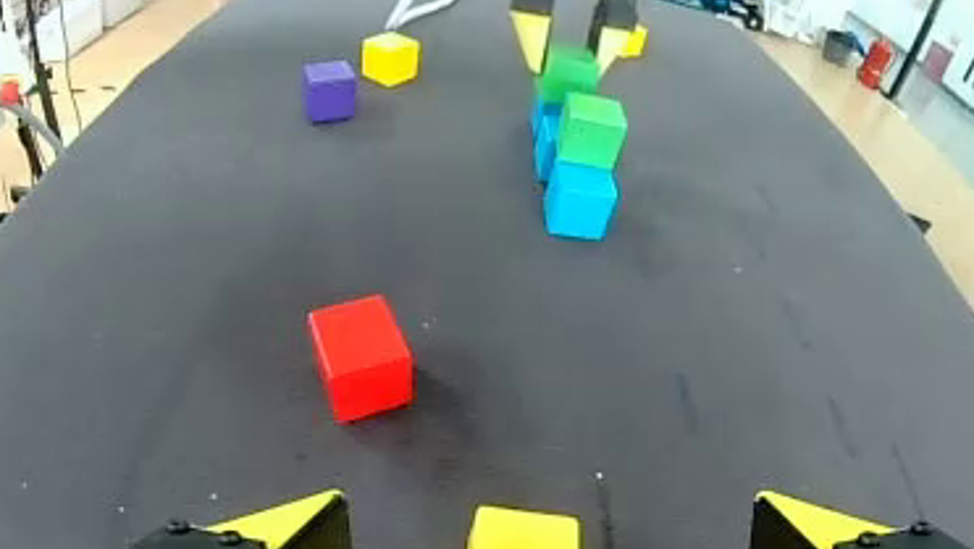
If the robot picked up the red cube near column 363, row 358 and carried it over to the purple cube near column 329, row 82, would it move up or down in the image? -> Up.
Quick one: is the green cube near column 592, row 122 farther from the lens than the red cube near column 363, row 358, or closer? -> Farther.
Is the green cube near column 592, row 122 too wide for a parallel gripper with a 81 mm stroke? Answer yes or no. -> No.
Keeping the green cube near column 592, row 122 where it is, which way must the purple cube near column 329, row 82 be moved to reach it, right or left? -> Right.
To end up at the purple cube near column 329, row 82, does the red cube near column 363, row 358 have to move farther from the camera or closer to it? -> Farther.
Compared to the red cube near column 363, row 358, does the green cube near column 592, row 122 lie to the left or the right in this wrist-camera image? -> Right.
